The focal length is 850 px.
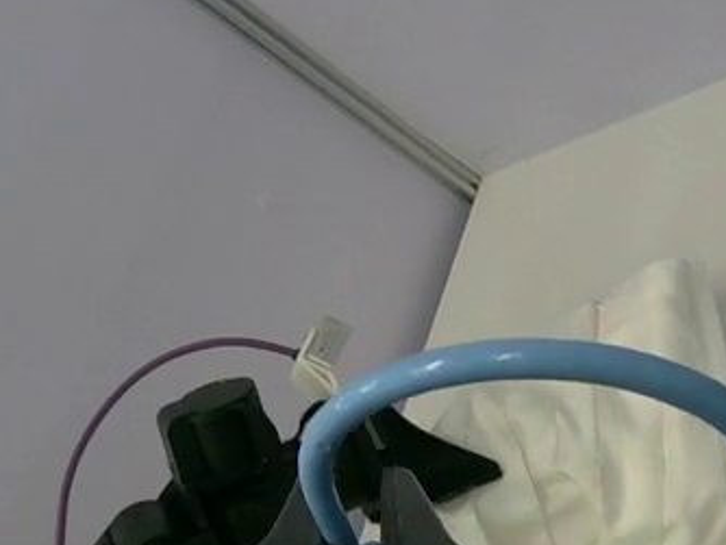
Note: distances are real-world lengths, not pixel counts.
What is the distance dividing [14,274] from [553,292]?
0.58 m

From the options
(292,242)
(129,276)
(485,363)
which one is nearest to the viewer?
(485,363)

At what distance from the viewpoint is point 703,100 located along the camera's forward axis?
937 millimetres

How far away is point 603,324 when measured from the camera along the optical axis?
671 millimetres

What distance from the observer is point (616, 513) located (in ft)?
1.96

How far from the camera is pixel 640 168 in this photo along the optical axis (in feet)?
3.16

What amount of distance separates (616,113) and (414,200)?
0.30 meters

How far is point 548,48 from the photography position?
982 millimetres

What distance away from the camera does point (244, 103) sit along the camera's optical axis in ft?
3.55

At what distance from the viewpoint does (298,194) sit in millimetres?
1103

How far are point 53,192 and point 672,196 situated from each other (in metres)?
0.66

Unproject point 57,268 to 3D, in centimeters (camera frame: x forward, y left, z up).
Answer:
(91.6, 32.5, 0.3)

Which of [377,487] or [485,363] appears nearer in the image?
[485,363]

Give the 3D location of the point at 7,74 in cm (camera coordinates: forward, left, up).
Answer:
(92.5, 37.4, 20.6)

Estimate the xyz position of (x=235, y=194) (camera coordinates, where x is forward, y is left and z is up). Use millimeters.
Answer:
(1051, 154, 92)

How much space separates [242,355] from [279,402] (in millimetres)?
75

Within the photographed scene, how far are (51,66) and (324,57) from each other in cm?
34.0

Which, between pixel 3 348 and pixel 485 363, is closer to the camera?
pixel 485 363

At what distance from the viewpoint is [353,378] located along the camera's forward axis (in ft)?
3.60

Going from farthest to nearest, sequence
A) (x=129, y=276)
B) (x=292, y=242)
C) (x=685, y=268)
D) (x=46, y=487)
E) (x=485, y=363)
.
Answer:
(x=292, y=242) → (x=129, y=276) → (x=46, y=487) → (x=685, y=268) → (x=485, y=363)

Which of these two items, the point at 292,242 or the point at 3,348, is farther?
the point at 292,242

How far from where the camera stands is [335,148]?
1.15 metres

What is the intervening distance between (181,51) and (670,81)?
1.846 feet
